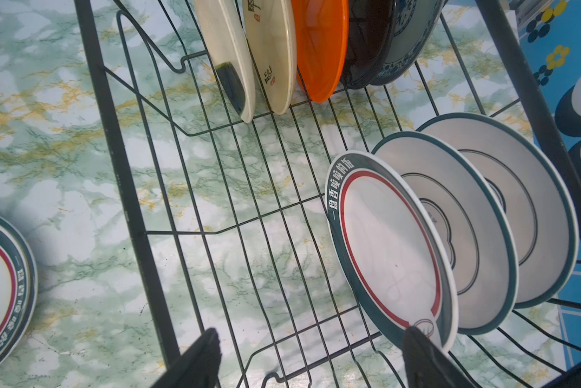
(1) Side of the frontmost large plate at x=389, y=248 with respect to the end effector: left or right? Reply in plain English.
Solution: right
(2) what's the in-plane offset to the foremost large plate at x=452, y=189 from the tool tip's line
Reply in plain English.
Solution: Adjust 0.11 m to the right and 0.02 m up.
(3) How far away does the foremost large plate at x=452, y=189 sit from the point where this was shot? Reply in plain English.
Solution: 0.19 m or so.
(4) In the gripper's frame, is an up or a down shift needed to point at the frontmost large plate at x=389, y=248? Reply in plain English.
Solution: To aim directly at the frontmost large plate at x=389, y=248, the end effector must shift, in its own frame, down.
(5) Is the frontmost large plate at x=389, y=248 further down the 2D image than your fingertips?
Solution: No.
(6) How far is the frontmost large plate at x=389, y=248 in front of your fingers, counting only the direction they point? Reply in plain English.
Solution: I'd say 0.11 m.
